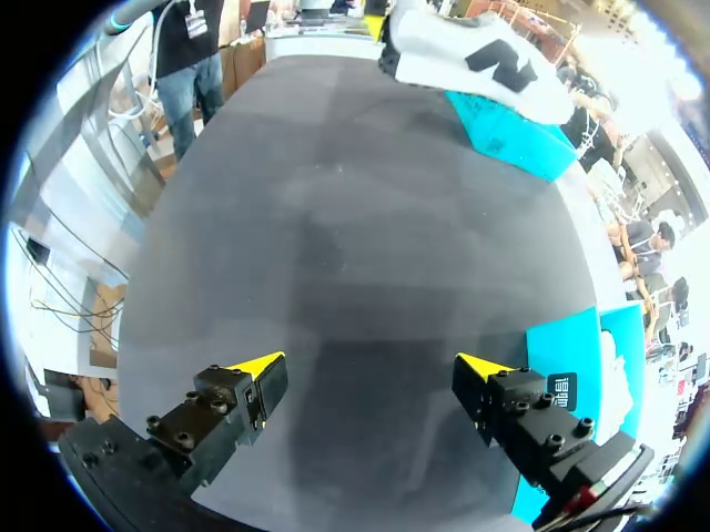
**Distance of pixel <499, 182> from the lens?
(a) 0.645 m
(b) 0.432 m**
b

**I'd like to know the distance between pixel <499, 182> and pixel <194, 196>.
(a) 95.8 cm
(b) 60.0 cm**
b

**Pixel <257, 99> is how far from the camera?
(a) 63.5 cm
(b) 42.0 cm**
b

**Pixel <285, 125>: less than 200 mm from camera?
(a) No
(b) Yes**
a

